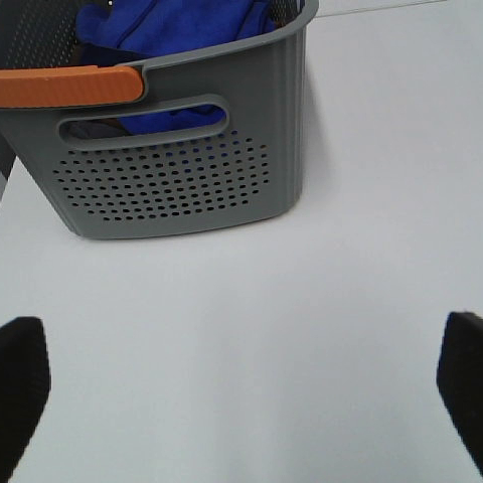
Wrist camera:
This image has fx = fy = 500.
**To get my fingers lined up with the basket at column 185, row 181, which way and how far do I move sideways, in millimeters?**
43 to the left

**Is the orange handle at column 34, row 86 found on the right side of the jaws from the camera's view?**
Nope

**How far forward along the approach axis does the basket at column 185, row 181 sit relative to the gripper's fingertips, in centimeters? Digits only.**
28.4

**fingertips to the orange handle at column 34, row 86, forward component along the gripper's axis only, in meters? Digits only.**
0.223

